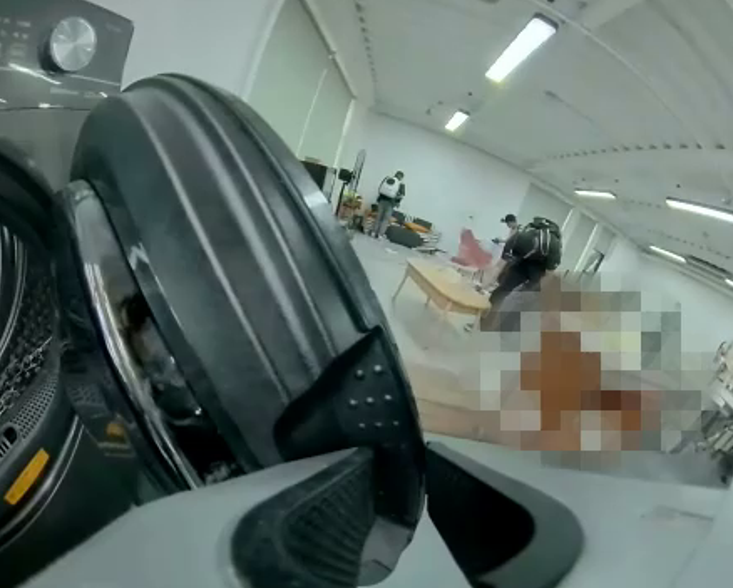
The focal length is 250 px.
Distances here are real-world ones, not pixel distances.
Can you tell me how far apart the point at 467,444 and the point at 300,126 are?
355.4 centimetres

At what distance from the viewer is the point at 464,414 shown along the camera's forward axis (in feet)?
3.401

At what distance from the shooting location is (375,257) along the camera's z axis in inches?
157.15

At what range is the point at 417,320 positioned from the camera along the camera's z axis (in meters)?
2.246

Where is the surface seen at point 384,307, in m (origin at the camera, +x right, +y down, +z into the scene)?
(0.163, 0.123, 2.346)

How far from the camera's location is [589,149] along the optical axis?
9.322ft

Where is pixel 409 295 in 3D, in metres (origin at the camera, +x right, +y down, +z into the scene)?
(0.478, 0.015, 2.810)

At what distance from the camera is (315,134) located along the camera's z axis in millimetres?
3449

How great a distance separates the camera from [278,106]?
2198 millimetres

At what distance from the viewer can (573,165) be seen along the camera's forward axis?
11.813ft

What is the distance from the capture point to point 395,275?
3.401 m

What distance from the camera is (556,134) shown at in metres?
3.040

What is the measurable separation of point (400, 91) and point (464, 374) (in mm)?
4858

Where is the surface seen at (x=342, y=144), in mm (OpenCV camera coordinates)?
(-527, -3028, 4857)
